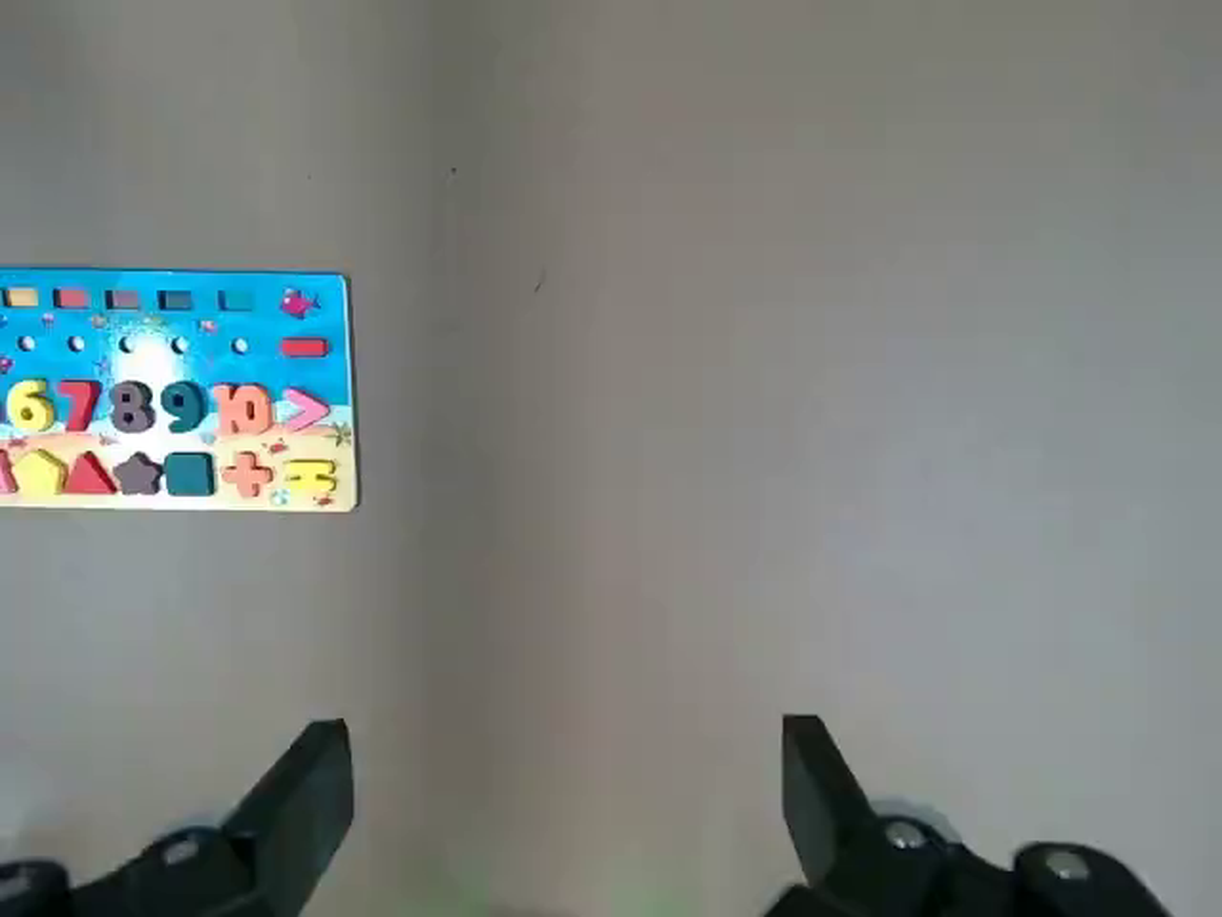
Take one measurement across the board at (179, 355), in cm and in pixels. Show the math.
Actual span ~ 17.6 cm
Opposite edges: (177, 507), (181, 272)
Apparent span = sqrt((181 - 177)**2 + (507 - 272)**2) = 235 px
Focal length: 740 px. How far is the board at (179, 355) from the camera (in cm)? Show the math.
Depth = focal length * actual span / apparent span = 740 * 17.6 / 235 = 55.4 cm
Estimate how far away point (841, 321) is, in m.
0.542
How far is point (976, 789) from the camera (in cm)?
61.3
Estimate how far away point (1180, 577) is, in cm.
57.7
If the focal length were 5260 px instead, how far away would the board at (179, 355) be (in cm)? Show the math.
Depth = focal length * actual span / apparent span = 5260 * 17.6 / 235 = 393.9 cm
